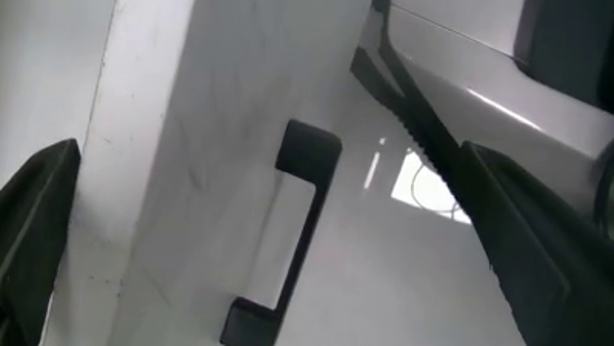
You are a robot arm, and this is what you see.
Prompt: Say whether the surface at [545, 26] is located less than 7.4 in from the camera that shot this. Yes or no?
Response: no

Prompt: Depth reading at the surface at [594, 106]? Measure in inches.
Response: 15.7

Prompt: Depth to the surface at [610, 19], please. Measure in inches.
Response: 15.2

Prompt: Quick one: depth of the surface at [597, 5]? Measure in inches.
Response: 15.2

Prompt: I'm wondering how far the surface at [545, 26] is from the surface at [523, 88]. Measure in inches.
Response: 1.8

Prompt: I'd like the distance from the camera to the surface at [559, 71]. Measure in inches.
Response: 15.7

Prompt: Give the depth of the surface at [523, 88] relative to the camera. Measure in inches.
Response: 15.9

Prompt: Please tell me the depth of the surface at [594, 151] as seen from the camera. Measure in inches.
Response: 15.7

